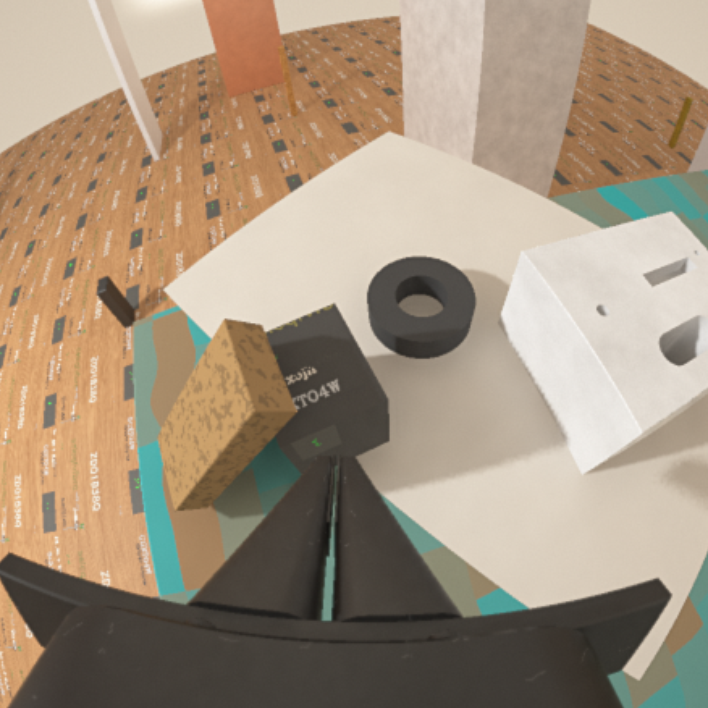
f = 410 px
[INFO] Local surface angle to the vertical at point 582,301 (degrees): 90
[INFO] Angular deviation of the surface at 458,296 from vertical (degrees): 90
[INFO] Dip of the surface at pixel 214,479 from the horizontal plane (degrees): 90
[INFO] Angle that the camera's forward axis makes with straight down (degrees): 31
